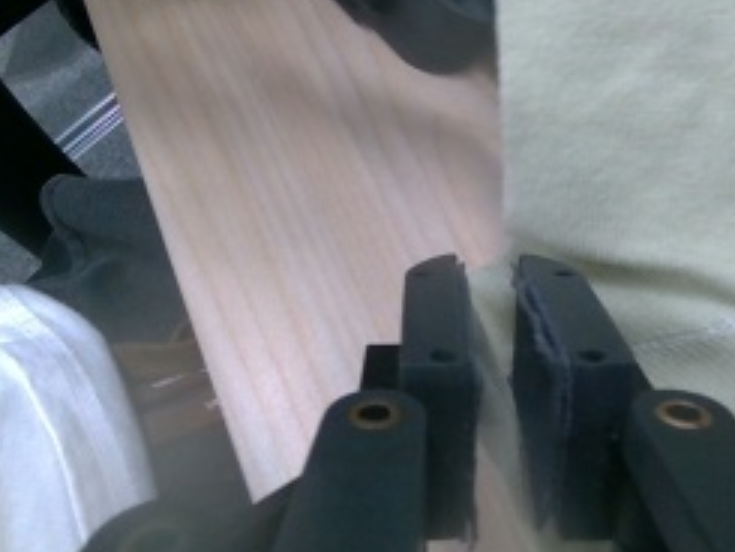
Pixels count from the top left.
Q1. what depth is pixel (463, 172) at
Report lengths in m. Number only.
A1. 0.134

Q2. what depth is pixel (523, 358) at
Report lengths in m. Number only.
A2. 0.086

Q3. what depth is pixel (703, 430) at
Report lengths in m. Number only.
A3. 0.062

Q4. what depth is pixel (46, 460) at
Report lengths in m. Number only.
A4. 0.191

